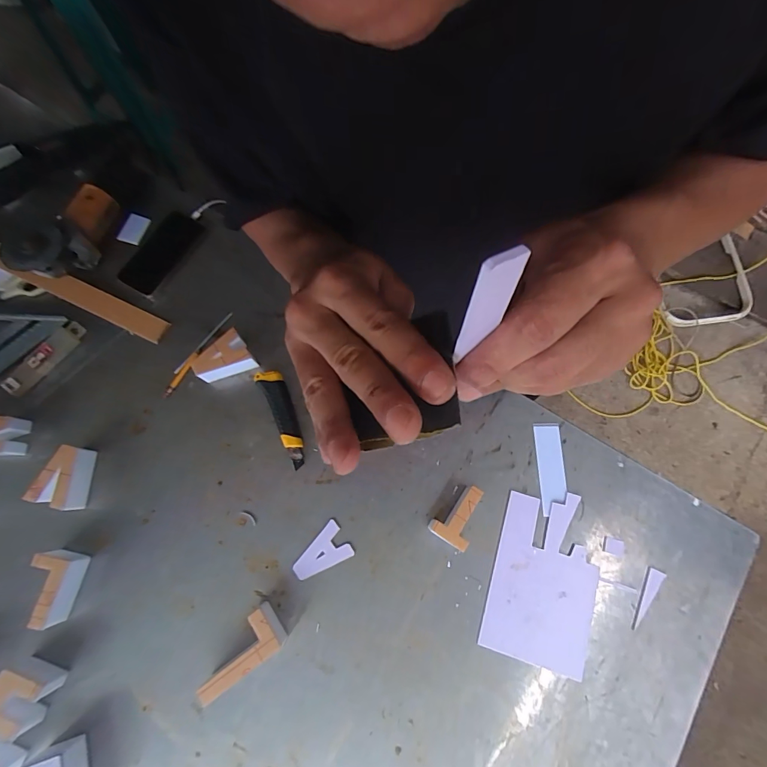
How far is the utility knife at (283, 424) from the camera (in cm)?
60.4
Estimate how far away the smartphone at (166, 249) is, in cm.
68.2
